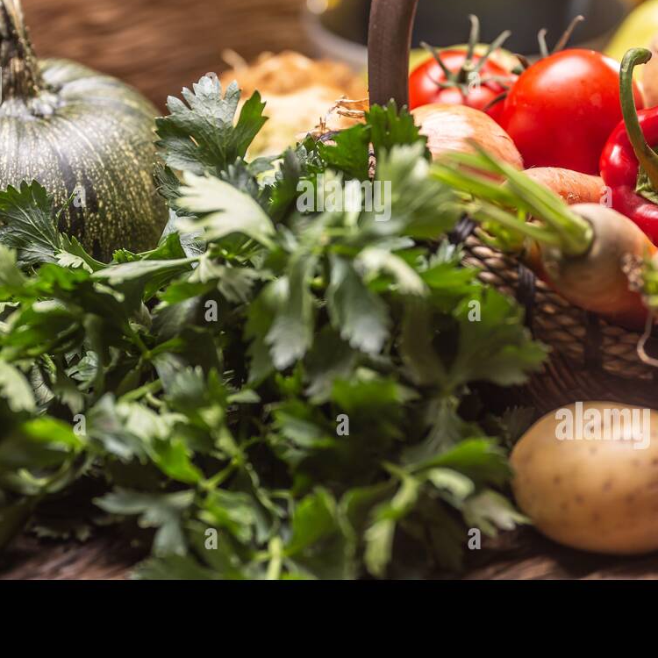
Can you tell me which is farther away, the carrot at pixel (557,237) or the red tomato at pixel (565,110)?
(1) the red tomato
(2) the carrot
1
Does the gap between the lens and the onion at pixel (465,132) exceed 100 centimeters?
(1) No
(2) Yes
1
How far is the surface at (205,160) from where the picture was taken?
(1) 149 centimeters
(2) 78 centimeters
2
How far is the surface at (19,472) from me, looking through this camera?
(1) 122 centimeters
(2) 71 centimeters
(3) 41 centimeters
2
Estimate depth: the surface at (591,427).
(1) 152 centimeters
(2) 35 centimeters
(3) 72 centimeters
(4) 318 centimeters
3
